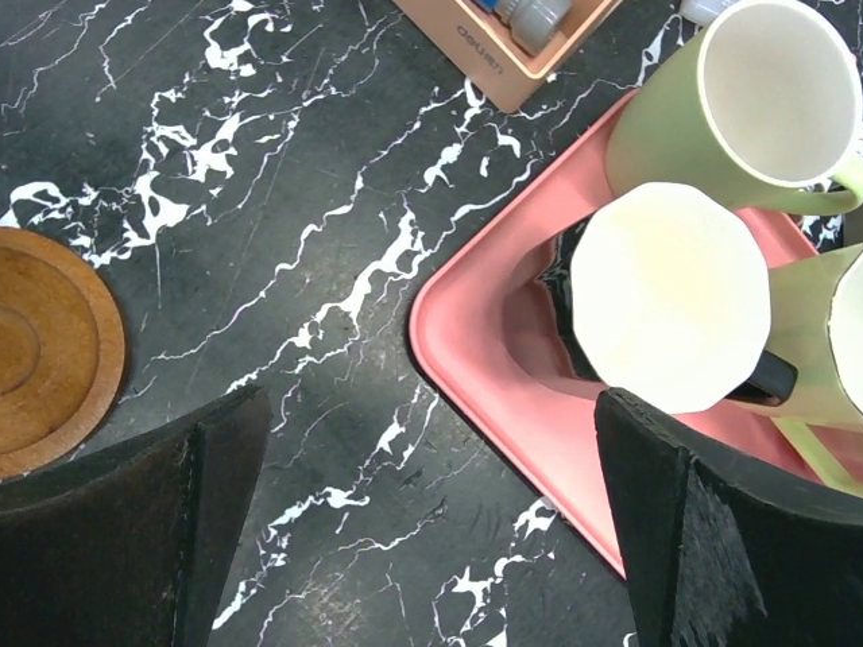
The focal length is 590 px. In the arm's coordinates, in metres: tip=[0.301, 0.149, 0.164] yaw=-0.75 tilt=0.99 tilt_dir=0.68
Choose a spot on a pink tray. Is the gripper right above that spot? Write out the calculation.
Pink tray: pixel (484, 333)
Where the gripper would land: (375, 395)
Error right in the picture: about 0.056 m
Error up in the picture: about 0.032 m
Picture right, in the arm's axes = (cos(yaw), sin(yaw)) = (cos(-0.75), sin(-0.75)) = (0.732, -0.682)
Picture up, in the arm's axes = (-sin(yaw), cos(yaw)) = (0.682, 0.732)
Move = error right * picture right + error up * picture up = 0.056 * (0.732, -0.682) + 0.032 * (0.682, 0.732) = (0.063, -0.015) m
Target = tip + move = (0.301, 0.149) + (0.063, -0.015) = (0.364, 0.134) m
Length of the move = sqrt(0.063^2 + (-0.015)^2) = 0.065 m
Lined up (within 0.02 m)? 0.065 >= 0.02, so no
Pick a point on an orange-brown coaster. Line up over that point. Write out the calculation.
Orange-brown coaster: pixel (3, 317)
Where the gripper would land: (375, 395)
Error right in the picture: about -0.164 m
Error up in the picture: about 0.035 m
Picture right, in the arm's axes = (cos(yaw), sin(yaw)) = (cos(-0.75), sin(-0.75)) = (0.732, -0.682)
Picture up, in the arm's axes = (-sin(yaw), cos(yaw)) = (0.682, 0.732)
Move = error right * picture right + error up * picture up = -0.164 * (0.732, -0.682) + 0.035 * (0.682, 0.732) = (-0.096, 0.137) m
Target = tip + move = (0.301, 0.149) + (-0.096, 0.137) = (0.205, 0.286) m
Length of the move = sqrt((-0.096)^2 + 0.137^2) = 0.167 m
Lined up before the move (within 0.02 m)? 0.167 >= 0.02, so no
